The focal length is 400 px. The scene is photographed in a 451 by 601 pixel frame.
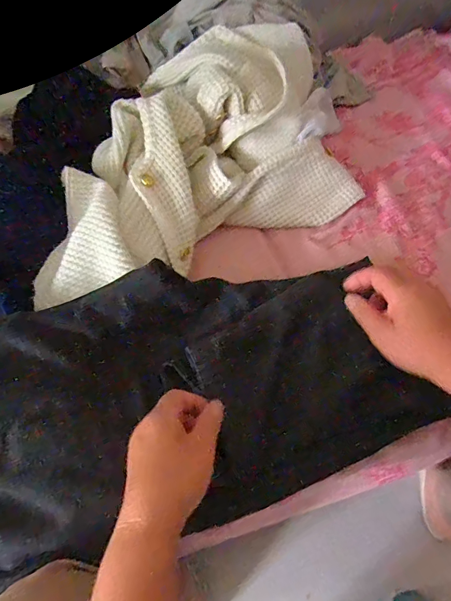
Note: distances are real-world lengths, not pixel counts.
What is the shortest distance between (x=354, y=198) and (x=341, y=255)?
0.093 m

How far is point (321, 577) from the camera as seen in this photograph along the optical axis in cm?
65.9

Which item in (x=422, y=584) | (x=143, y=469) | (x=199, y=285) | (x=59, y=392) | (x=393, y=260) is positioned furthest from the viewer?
(x=422, y=584)

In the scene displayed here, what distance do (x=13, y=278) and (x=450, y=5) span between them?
0.904 meters

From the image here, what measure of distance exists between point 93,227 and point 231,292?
175 mm

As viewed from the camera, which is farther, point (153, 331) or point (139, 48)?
point (139, 48)

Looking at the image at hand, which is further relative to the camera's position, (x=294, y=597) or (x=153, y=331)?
(x=294, y=597)

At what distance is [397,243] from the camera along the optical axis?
54.3 cm

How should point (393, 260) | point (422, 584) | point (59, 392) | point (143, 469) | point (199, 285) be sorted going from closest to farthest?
point (143, 469) < point (59, 392) < point (199, 285) < point (393, 260) < point (422, 584)

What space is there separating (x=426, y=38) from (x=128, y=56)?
57.9cm

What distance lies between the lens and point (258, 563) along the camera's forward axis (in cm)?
66.5

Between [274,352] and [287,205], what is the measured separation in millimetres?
215

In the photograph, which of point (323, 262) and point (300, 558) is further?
point (300, 558)

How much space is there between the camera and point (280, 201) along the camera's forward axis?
55.3cm

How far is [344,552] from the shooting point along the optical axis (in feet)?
2.193

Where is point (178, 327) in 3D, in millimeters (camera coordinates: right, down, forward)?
(-52, 29, 444)

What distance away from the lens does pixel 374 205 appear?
567 millimetres

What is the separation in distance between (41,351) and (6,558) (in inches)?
7.20

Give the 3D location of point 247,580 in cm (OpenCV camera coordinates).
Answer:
(3.5, 45.2, 65.2)

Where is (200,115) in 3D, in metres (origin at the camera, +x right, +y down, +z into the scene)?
(-0.034, -0.252, 0.551)

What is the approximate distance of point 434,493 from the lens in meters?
0.665

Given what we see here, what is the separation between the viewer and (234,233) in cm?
55.7

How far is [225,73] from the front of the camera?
1.730ft
